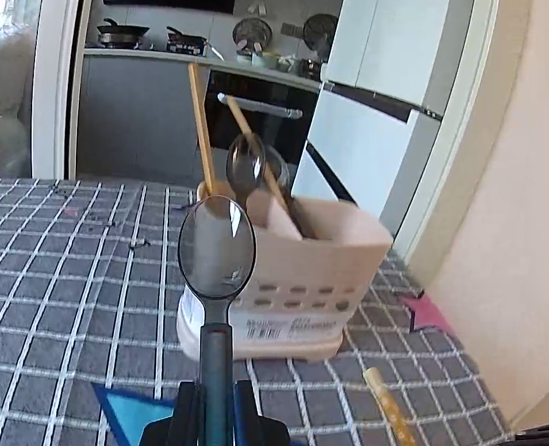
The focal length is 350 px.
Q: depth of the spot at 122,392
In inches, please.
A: 8.8 inches.
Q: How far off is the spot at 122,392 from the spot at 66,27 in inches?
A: 21.4 inches.
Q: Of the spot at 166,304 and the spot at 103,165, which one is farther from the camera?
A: The spot at 103,165.
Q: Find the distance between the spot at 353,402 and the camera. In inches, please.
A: 10.9 inches.
